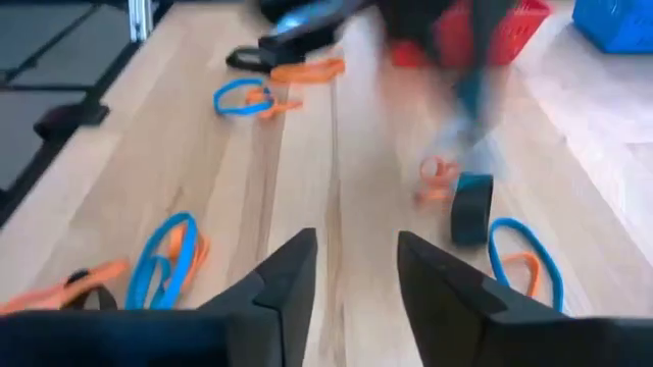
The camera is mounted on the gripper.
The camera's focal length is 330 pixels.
In gripper coordinates, the vertical delta from the gripper's pointing axis to the blue basket seen at [613, 20] is 9.6 centimetres up.
From the fingertips, the distance to the red basket seen at [524, 18] comes to 31.8 centimetres.
Measured along the approach axis, the fingertips are short of the blue basket seen at [613, 20] by 29.0 centimetres.
